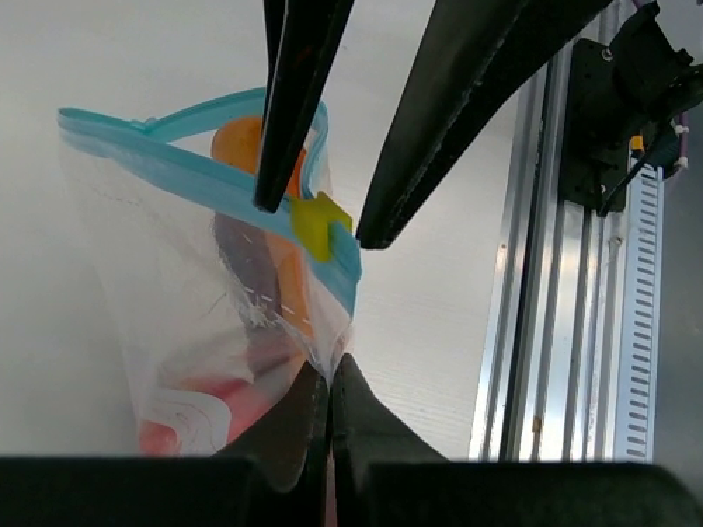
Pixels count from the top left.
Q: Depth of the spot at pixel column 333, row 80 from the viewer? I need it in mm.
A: Close to 536 millimeters.
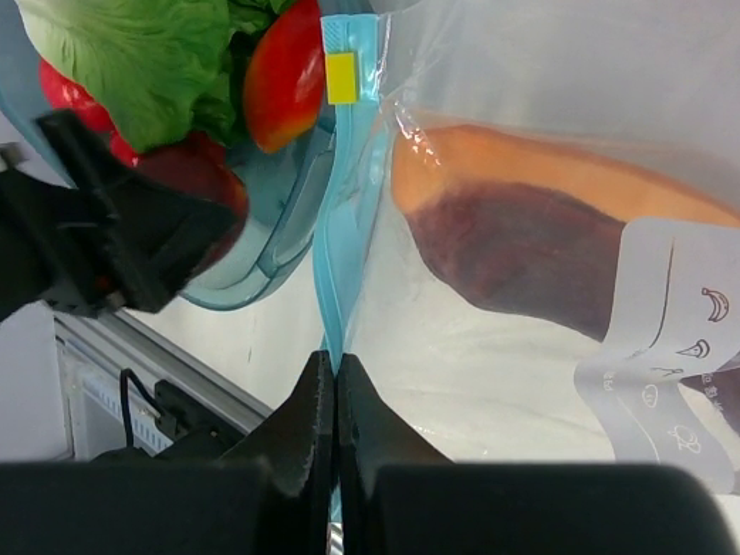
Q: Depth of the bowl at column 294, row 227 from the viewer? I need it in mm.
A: Close to 326 millimeters.
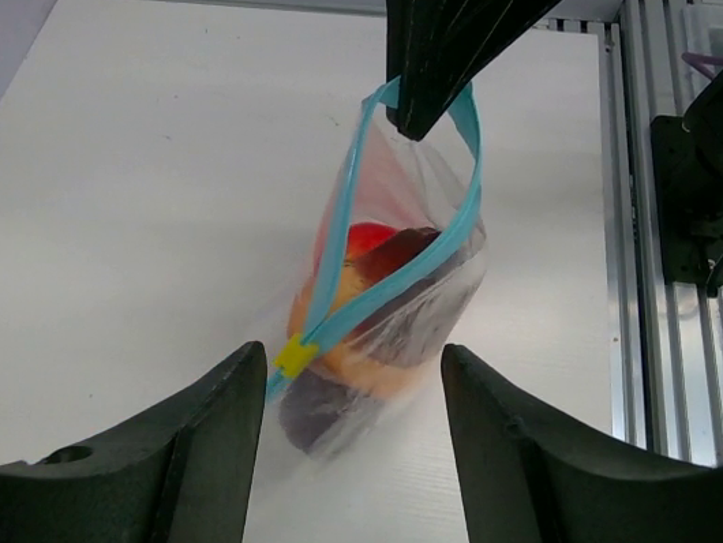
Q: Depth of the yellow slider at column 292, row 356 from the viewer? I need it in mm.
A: Close to 187 millimeters.
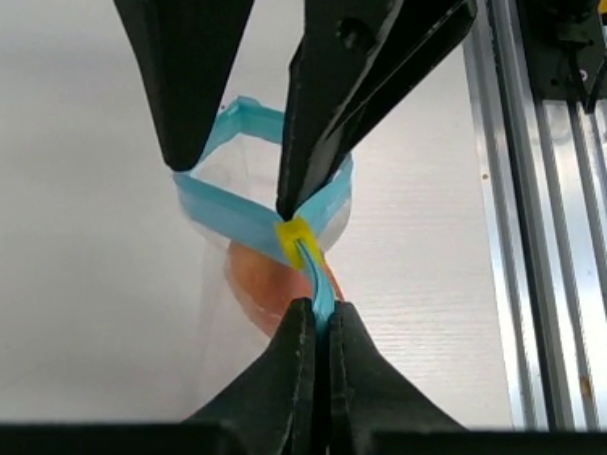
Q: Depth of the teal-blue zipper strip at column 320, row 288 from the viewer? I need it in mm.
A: Close to 146 millimeters.
